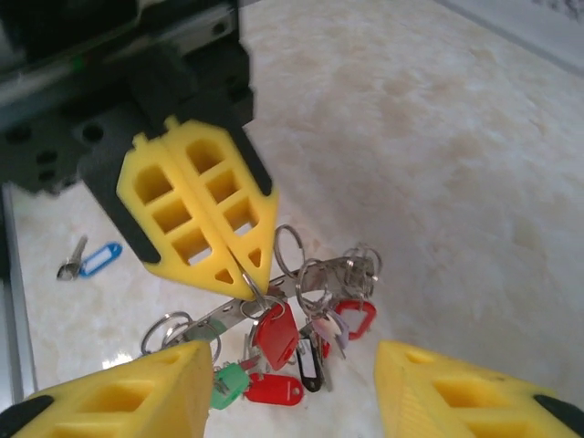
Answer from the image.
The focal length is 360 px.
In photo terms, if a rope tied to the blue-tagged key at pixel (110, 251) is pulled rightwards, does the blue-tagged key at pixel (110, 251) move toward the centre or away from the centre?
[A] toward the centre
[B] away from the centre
A
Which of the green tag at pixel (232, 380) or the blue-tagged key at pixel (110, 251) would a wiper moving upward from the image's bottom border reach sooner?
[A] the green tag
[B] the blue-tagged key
A
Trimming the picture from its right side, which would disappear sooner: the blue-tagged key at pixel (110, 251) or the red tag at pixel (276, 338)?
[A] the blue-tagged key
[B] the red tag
B
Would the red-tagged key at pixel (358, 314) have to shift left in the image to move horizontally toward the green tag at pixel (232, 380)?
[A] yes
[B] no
A
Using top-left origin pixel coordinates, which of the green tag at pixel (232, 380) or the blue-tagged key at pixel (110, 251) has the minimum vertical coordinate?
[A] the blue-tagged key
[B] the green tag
A
